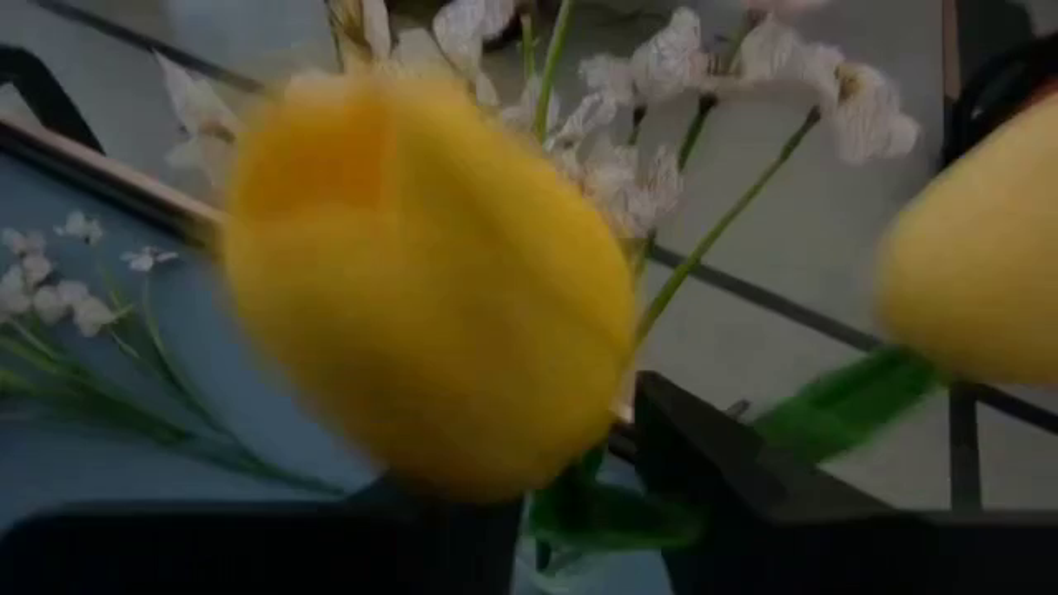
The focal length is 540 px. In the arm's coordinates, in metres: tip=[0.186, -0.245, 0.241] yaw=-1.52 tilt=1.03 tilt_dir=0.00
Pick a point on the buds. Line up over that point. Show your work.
Buds: at (432, 283)
Where the gripper would land: (585, 391)
Gap right in the picture: about -0.026 m
Gap up in the picture: about -0.014 m, ignoring height (the point only appears above the landing spot because of the viewpoint)
Picture right, in the arm's axes = (cos(yaw), sin(yaw)) = (cos(-1.52), sin(-1.52)) = (0.051, -0.999)
Picture up, in the arm's axes = (-sin(yaw), cos(yaw)) = (0.999, 0.051)
Move = gap right * picture right + gap up * picture up = -0.026 * (0.051, -0.999) + (-0.014) * (0.999, 0.051) = (-0.015, 0.025) m
Goal = tip + move = (0.186, -0.245) + (-0.015, 0.025) = (0.171, -0.220) m
Length of the move = sqrt((-0.015)^2 + 0.025^2) = 0.029 m
Lined up to begin with (within 0.02 m)? 0.029 >= 0.02, so no
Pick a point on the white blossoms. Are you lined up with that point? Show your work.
White blossoms: at (663, 75)
Where the gripper would land: (585, 391)
Gap right in the picture: about 0.016 m
Gap up in the picture: about 0.061 m
Picture right, in the arm's axes = (cos(yaw), sin(yaw)) = (cos(-1.52), sin(-1.52)) = (0.051, -0.999)
Picture up, in the arm's axes = (-sin(yaw), cos(yaw)) = (0.999, 0.051)
Move = gap right * picture right + gap up * picture up = 0.016 * (0.051, -0.999) + 0.061 * (0.999, 0.051) = (0.062, -0.013) m
Goal = tip + move = (0.186, -0.245) + (0.062, -0.013) = (0.248, -0.258) m
Length of the move = sqrt(0.062^2 + (-0.013)^2) = 0.063 m
Lined up (within 0.02 m)? 0.063 >= 0.02, so no
